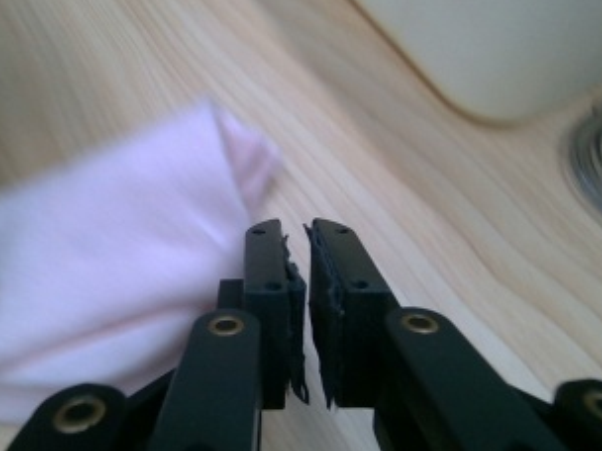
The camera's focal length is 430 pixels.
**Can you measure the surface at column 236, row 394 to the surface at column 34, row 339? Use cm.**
About 5.9 cm

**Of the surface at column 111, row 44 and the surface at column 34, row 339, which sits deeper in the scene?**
The surface at column 111, row 44

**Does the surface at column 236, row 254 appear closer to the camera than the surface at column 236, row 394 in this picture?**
No

